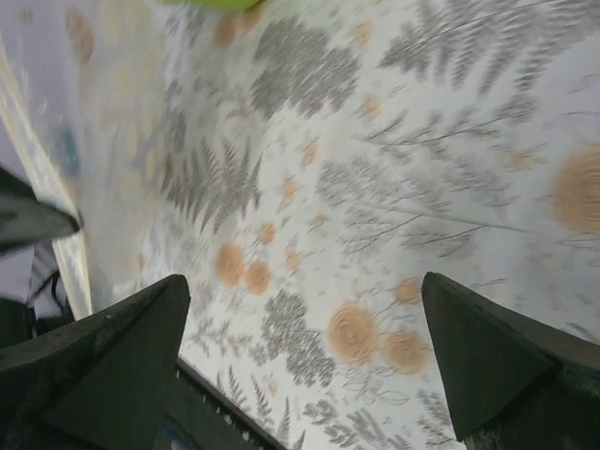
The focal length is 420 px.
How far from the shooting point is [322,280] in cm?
31.5

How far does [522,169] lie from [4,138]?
2.578ft

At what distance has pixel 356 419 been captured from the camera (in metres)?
0.284

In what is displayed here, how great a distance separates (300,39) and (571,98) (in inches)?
8.56

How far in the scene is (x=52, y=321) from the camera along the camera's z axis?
522 mm

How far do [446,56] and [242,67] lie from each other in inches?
8.29

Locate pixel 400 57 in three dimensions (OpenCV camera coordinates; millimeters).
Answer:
(69, -115, 285)

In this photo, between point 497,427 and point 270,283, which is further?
point 270,283

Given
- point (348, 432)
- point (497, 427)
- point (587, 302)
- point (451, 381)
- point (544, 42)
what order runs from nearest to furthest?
point (497, 427) → point (451, 381) → point (587, 302) → point (544, 42) → point (348, 432)

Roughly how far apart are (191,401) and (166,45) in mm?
407

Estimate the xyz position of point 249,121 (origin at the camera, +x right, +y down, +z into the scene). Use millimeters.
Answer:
(-46, -96, 388)

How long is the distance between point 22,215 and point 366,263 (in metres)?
0.224

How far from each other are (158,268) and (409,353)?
1.026ft

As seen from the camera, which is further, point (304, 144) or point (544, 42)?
point (304, 144)

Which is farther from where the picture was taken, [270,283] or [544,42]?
[270,283]

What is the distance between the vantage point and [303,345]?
32.1cm

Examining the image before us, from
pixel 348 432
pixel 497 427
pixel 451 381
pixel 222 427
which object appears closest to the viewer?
pixel 497 427

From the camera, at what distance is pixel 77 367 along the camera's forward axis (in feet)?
0.257

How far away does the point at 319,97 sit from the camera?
33.3 cm

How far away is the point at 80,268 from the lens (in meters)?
0.286

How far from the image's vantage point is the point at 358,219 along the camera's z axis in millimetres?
297

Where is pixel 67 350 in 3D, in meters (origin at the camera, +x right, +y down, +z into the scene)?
(-0.044, 0.024, 0.079)

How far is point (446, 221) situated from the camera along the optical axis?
253 millimetres
